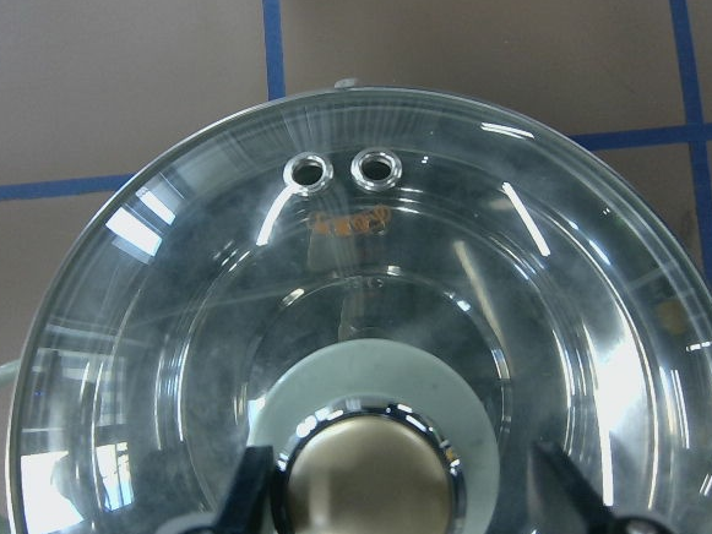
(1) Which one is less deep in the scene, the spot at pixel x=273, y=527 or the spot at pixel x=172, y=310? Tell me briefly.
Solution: The spot at pixel x=273, y=527 is nearer.
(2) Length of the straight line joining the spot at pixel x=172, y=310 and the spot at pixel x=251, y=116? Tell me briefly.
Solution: 75 mm or so.
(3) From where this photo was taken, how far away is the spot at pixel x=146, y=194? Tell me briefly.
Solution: Roughly 192 mm.
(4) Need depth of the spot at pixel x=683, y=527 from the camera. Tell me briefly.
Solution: 191 mm or so.
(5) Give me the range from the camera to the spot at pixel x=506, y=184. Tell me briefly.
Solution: 188 mm from the camera.
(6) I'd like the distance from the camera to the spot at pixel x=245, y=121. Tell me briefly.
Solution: Roughly 189 mm.
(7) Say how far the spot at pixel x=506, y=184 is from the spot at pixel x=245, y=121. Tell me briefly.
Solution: Best guess: 90 mm.
